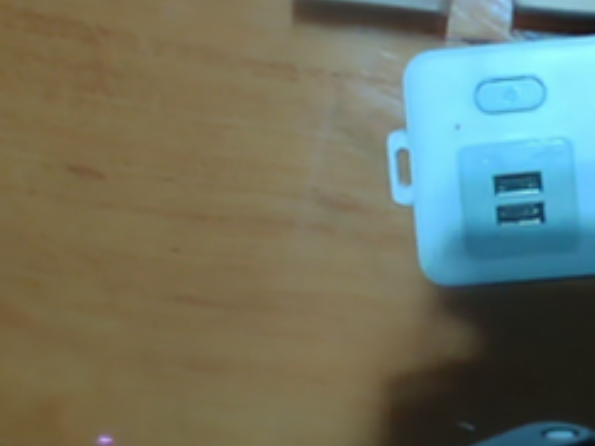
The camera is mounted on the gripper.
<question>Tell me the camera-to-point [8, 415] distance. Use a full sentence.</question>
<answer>The distance from the camera to point [8, 415] is 38.5 centimetres.</answer>
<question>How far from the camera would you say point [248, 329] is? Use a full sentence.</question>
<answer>Point [248, 329] has a depth from the camera of 36.6 centimetres.</answer>
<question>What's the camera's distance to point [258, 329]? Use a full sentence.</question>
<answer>In this image, the depth of point [258, 329] is roughly 36.6 centimetres.</answer>
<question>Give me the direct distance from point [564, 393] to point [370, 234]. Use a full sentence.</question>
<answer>The distance of point [564, 393] from point [370, 234] is about 8.0 centimetres.</answer>
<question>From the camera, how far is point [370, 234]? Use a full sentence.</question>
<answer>Measured from the camera, point [370, 234] is 35.5 centimetres away.</answer>
